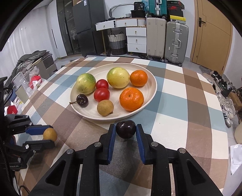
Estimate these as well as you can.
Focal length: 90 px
width (the longan seen at (105, 107)): 29 mm.
the woven basket seen at (117, 43) camera range: 1462 mm.
farther target (the dark cherry seen at (126, 129), the longan seen at (105, 107)): The longan.
the woven basket seen at (117, 43) ↔ the longan seen at (105, 107) distance: 1750 mm.
